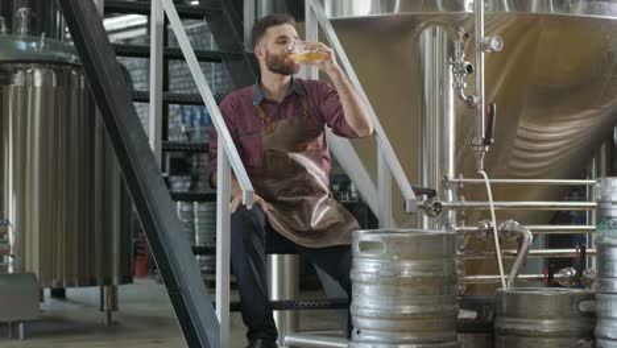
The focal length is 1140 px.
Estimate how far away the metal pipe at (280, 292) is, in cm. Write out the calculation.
Opposite edges: (283, 254), (282, 347)
Actual size ≈ 39.9 cm
Size in the image = √((283 − 282)² + (347 − 254)²) = 93 px
Distance = focal length × actual size ÷ size in the image = 1140 × 39.9 ÷ 93 = 489.1 cm
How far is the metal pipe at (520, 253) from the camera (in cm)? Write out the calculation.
Opposite edges: (504, 221), (514, 286)
Actual size ≈ 23.6 cm
Size in the image = √((514 − 504)² + (286 − 221)²) = 66 px
Distance = focal length × actual size ÷ size in the image = 1140 × 23.6 ÷ 66 = 407.6 cm
